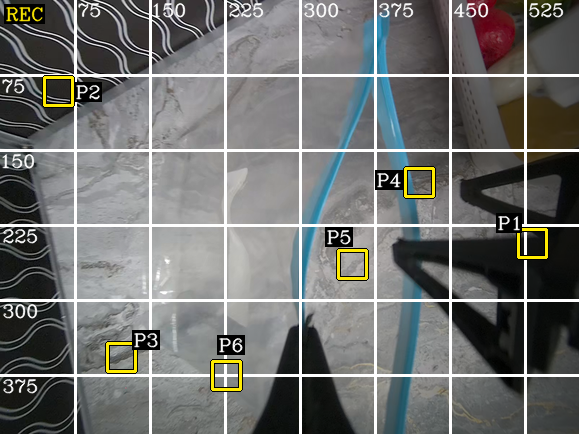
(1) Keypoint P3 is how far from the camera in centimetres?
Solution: approximately 36.1 centimetres
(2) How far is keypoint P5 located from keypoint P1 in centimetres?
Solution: approximately 22.4 centimetres
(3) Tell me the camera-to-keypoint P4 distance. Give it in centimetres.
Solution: approximately 29.8 centimetres
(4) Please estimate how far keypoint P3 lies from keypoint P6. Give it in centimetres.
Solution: approximately 15.4 centimetres
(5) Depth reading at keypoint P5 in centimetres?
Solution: approximately 30.7 centimetres
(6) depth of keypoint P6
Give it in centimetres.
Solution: approximately 32.8 centimetres
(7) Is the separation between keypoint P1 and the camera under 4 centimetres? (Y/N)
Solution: N
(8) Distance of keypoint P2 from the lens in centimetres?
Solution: approximately 41.3 centimetres
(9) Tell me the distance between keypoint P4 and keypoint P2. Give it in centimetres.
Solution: approximately 57.7 centimetres
